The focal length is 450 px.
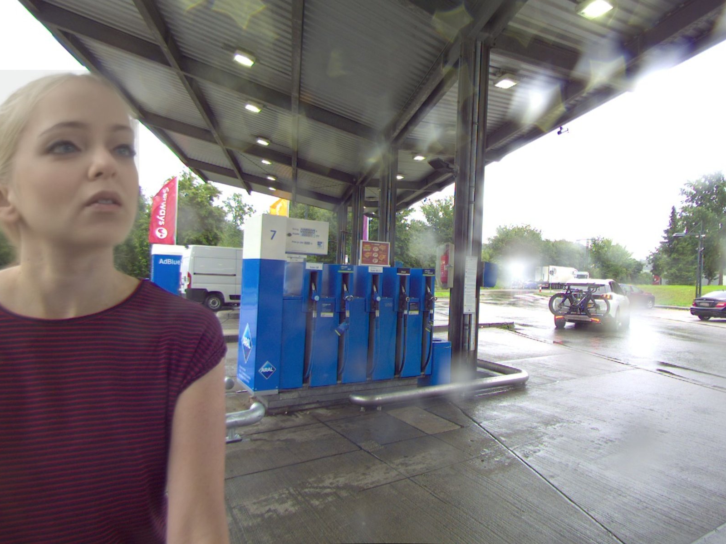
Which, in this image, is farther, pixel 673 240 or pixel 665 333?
pixel 673 240

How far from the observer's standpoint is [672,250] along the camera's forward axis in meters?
42.4

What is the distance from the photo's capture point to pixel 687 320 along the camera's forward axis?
16.7 metres

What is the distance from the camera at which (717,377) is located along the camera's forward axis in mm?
6290

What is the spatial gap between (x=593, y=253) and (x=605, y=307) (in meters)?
71.2

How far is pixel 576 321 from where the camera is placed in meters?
12.2

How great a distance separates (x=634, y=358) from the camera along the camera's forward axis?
25.6 ft

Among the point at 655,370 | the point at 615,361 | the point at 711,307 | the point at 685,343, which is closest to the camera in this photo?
the point at 655,370

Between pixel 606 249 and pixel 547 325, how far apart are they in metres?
72.9

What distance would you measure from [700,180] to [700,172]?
751 mm

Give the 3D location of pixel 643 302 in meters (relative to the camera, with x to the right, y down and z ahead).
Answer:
(20.68, 1.99, 28.91)

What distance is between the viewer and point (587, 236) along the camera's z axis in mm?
75136

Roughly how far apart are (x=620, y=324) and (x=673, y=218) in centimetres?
3902

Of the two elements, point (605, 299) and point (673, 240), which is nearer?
point (605, 299)

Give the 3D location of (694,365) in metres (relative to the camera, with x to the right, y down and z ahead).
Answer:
(6.11, 1.56, 7.20)

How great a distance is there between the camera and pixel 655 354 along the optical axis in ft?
27.2

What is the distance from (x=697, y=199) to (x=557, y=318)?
50390 mm

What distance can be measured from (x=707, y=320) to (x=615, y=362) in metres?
14.3

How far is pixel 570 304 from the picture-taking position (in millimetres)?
12400

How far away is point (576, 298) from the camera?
12.4 metres

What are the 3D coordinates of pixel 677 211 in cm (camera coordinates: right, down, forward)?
(3778, -657, 4709)

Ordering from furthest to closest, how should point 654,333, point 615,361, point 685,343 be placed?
1. point 654,333
2. point 685,343
3. point 615,361

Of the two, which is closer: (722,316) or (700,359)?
(700,359)
